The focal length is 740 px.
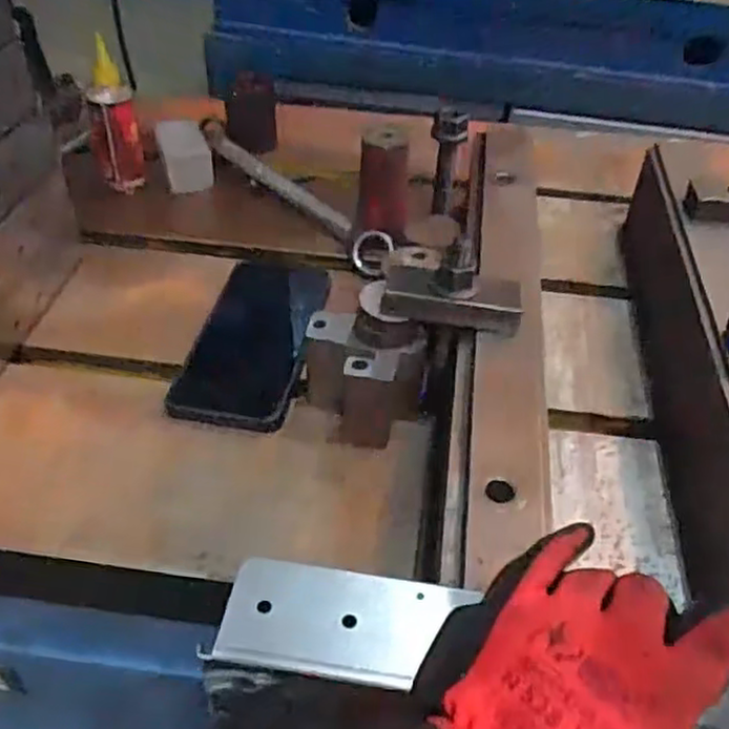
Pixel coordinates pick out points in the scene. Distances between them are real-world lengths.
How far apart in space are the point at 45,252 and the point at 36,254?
1.4cm

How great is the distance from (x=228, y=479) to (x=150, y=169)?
15.34 inches

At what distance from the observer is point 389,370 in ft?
1.432

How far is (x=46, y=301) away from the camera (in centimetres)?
55.5

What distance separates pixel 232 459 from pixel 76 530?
0.100 metres

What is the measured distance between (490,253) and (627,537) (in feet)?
0.655

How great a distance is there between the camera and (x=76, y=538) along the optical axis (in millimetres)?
413

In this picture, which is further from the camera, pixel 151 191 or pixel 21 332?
pixel 151 191

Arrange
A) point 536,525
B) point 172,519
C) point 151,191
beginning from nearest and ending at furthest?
point 536,525
point 172,519
point 151,191

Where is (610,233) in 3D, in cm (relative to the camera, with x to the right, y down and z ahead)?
(22.1, -11.7, 66.0)

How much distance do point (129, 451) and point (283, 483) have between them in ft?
0.326

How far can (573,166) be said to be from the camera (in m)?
0.754

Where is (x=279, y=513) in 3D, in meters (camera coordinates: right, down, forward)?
(-0.051, 0.089, 0.442)

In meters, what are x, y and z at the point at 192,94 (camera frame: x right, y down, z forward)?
(-0.237, -0.373, 1.017)

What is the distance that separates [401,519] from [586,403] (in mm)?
165

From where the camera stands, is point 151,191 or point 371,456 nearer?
point 371,456

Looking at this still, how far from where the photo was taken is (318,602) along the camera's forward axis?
304 mm

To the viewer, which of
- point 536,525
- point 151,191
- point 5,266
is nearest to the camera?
point 536,525

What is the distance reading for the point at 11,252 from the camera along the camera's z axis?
49.7 cm

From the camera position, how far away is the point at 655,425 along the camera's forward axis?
1.609 feet

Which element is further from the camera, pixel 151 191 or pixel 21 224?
pixel 151 191

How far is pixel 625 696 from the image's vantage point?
0.780 ft

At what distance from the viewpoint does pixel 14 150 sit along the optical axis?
48.2 cm
